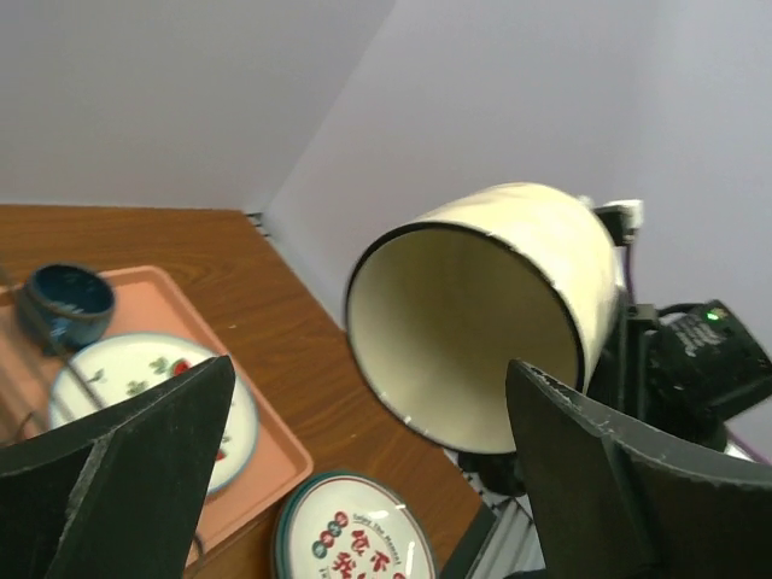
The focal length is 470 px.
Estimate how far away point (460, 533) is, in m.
0.679
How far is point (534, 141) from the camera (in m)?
0.721
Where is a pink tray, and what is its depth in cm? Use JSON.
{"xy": [151, 302], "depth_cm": 60.4}
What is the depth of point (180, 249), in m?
0.740
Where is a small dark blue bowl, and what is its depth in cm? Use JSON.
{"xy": [85, 302], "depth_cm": 50.0}
